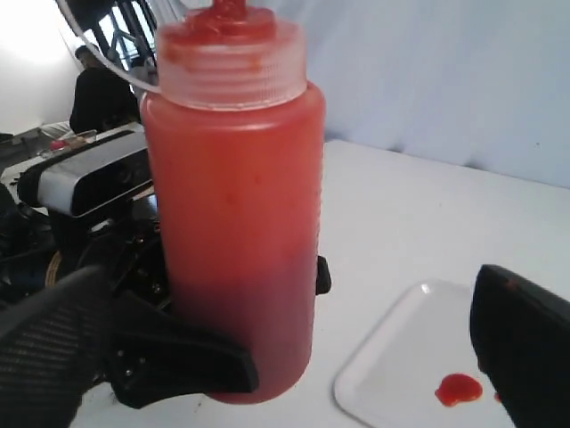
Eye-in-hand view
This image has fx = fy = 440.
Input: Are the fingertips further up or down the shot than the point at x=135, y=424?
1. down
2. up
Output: 2.
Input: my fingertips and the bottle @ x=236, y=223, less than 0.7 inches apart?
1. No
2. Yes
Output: 1.
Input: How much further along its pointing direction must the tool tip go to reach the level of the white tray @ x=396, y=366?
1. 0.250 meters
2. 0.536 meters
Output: 1.
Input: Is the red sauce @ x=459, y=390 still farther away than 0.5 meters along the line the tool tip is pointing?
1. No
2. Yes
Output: 1.
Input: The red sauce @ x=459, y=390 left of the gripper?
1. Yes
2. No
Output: 2.
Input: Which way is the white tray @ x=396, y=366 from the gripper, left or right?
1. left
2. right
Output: 2.
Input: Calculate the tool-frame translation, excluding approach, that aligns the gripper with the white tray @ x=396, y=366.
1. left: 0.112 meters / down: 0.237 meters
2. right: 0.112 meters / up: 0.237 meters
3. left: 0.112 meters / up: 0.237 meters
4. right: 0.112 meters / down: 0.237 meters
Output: 4.
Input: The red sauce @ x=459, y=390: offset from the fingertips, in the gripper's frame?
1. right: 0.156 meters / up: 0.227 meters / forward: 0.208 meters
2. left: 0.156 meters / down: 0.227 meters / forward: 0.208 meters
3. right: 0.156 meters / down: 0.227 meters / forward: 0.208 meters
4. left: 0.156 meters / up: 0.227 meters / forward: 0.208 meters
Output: 3.
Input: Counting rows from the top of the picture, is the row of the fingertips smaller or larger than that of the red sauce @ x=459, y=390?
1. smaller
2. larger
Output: 1.
